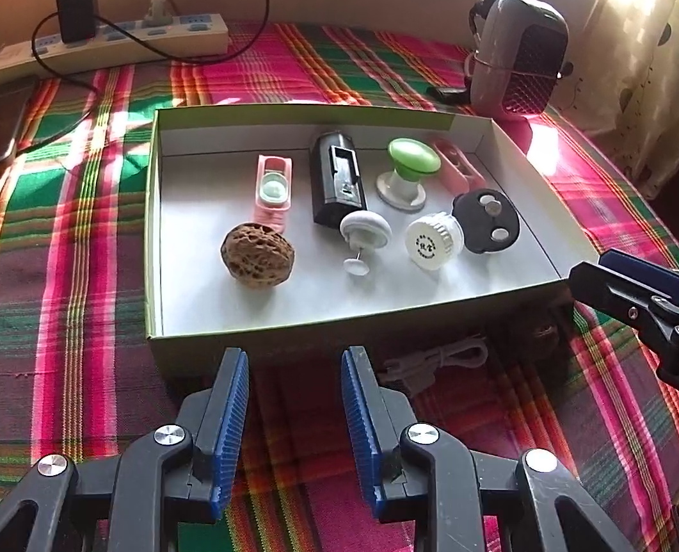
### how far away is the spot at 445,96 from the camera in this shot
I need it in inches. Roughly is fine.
Maybe 14 in.

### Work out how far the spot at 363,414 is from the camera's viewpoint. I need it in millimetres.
About 90 mm.

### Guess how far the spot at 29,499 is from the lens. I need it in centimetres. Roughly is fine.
It's 5 cm away.

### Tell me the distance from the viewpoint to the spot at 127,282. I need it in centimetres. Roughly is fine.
About 16 cm from the camera.

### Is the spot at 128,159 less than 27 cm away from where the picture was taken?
yes

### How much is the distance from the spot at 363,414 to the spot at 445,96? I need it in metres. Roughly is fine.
The distance is about 0.36 m.

